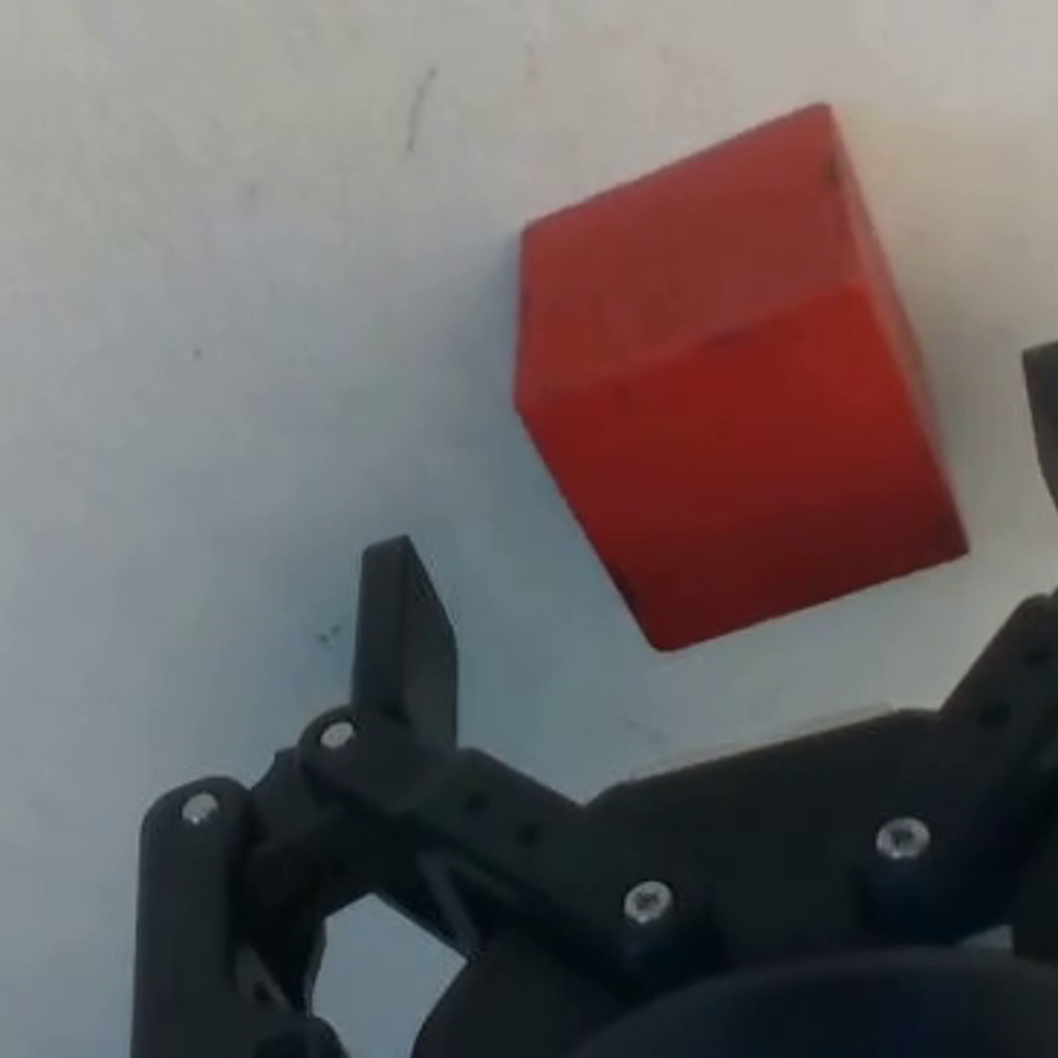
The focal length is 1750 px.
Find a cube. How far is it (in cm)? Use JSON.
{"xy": [735, 380], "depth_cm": 22.9}
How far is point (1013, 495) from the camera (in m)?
0.30
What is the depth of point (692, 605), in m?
0.26
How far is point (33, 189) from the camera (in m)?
0.27
